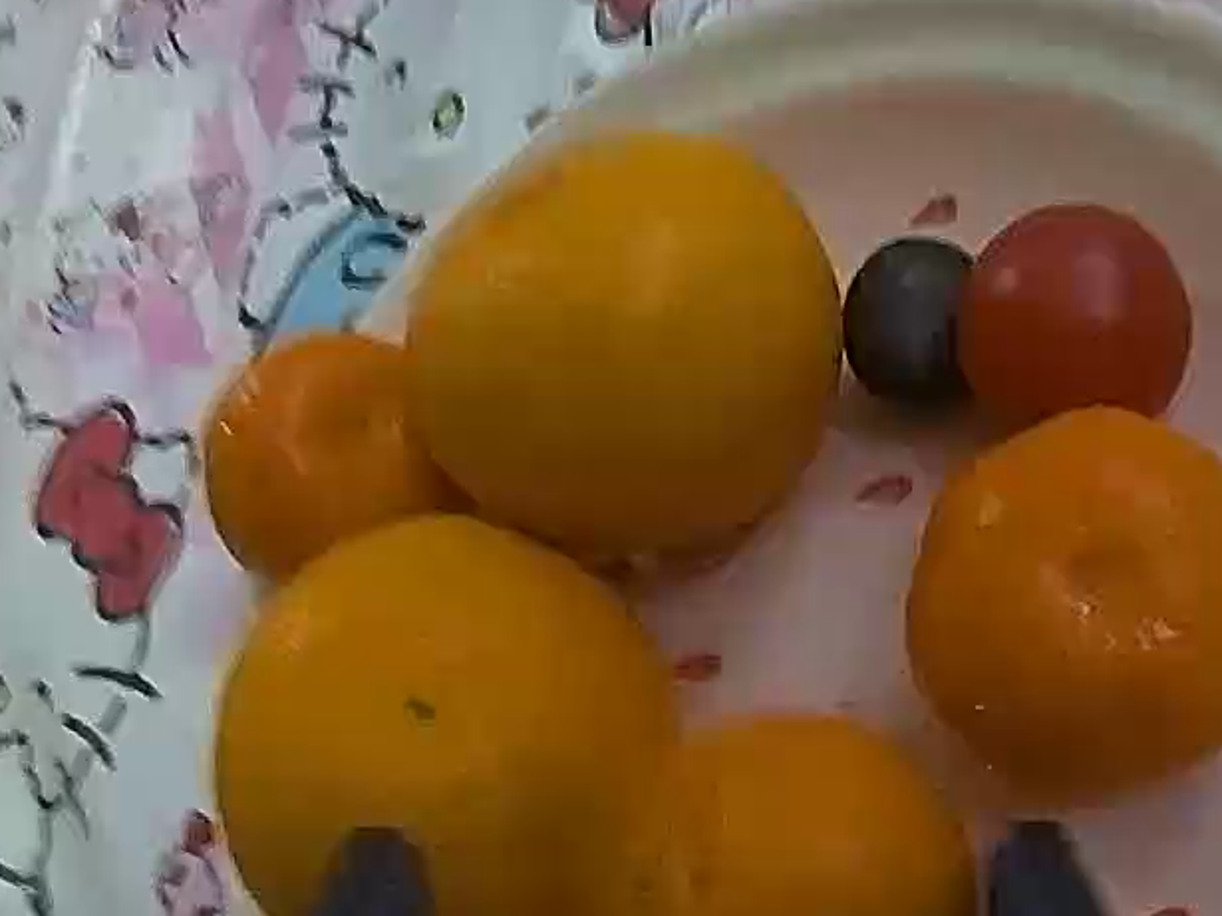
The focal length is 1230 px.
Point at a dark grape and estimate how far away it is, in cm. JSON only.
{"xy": [909, 324], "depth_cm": 16.5}
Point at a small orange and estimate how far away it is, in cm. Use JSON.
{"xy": [785, 901], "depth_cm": 10.4}
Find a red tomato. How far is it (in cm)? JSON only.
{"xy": [1077, 318], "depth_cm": 14.4}
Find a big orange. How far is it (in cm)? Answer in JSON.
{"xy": [438, 742], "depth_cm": 14.1}
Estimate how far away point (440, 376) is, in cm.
16.5
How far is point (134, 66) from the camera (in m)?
0.278
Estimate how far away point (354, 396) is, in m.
0.177
